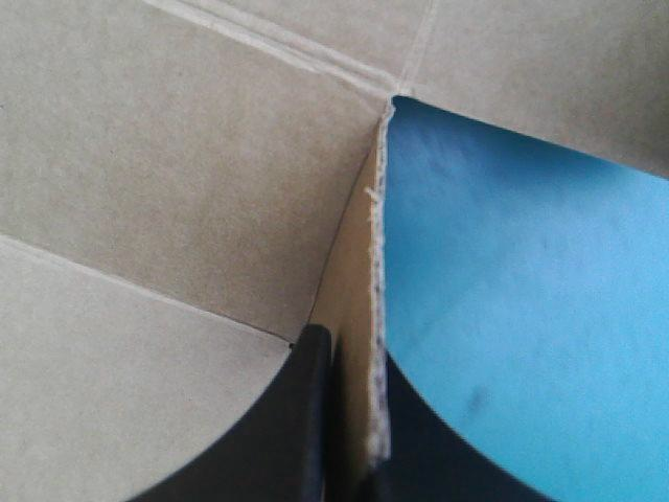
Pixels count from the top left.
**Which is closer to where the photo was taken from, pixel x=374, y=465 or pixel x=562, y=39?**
Pixel x=374, y=465 sits closer.

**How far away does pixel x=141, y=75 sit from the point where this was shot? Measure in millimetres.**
173 millimeters or so.

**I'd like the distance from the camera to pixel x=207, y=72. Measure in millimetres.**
About 172 millimeters from the camera.

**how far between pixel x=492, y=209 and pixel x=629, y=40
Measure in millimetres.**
My estimate is 67 millimeters.

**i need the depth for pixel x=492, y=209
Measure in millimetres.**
Roughly 174 millimeters from the viewpoint.

